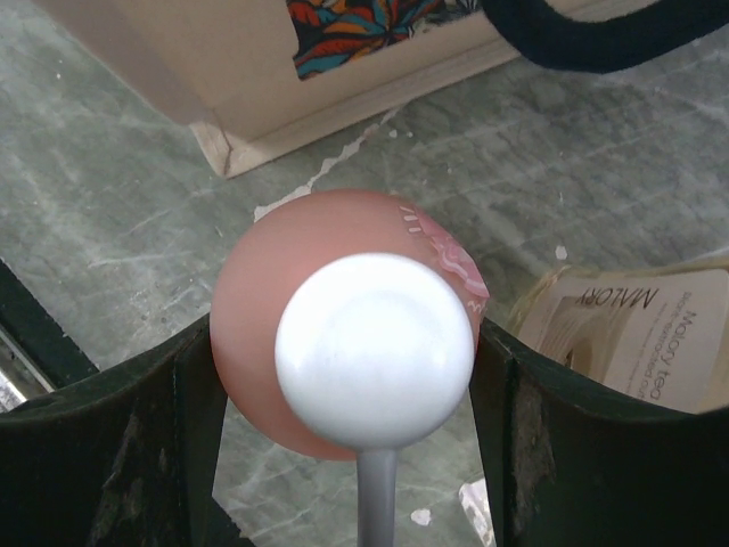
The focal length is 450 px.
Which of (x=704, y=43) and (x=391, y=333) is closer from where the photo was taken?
(x=391, y=333)

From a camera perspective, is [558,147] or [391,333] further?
[558,147]

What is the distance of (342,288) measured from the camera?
0.305ft

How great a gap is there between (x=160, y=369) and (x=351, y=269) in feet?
0.15

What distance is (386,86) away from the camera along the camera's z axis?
23.2cm

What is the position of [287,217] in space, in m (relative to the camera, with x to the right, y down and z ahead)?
(-0.022, -0.014, 0.115)

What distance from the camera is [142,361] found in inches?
3.88

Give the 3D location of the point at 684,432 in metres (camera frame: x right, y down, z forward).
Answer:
(0.034, 0.018, 0.048)

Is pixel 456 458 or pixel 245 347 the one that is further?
pixel 456 458

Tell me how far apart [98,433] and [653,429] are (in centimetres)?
7.4

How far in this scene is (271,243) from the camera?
0.11m

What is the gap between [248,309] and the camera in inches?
4.26

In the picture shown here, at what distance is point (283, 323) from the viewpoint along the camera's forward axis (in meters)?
0.10

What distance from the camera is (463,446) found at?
0.24 metres

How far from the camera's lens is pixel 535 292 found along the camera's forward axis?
0.24 metres

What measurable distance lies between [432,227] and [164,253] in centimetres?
16.4

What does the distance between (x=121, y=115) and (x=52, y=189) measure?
51 millimetres
